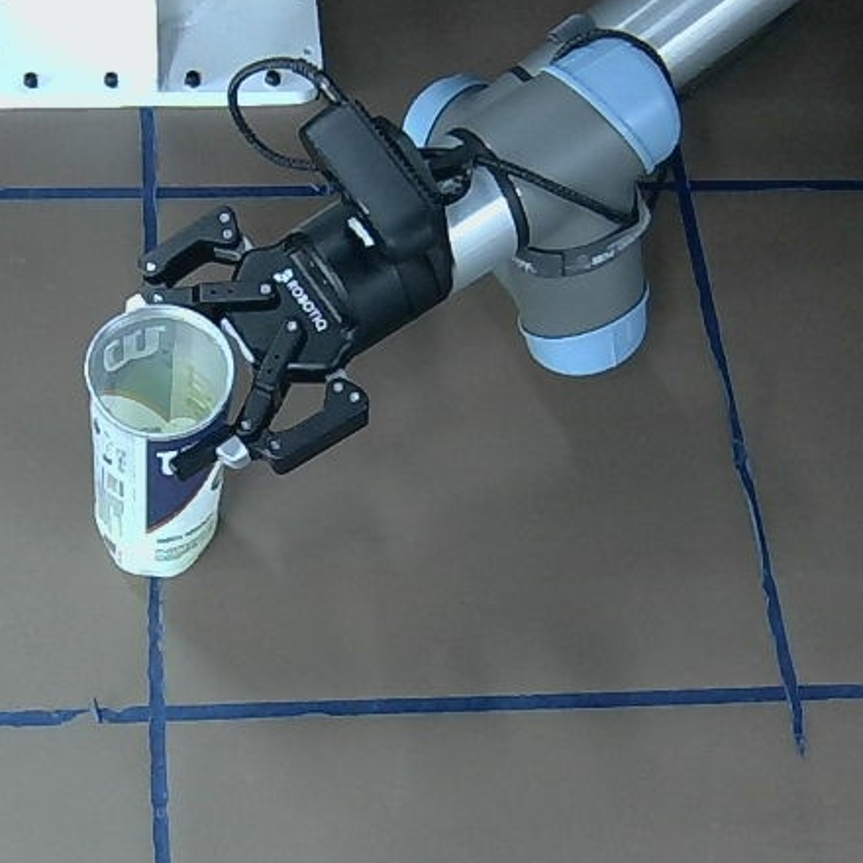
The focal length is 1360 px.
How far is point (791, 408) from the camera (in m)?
0.942
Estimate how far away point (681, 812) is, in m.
0.818
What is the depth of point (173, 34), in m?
1.027
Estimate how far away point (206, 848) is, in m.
0.803
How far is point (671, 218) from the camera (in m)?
1.010
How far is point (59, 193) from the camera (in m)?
0.990
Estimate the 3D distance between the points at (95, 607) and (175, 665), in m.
0.064
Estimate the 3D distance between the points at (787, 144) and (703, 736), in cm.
49.0
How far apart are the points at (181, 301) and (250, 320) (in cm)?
3.7
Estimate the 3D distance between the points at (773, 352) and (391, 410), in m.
0.281
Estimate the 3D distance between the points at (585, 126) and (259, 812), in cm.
42.4
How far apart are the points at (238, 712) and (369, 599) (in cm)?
11.5
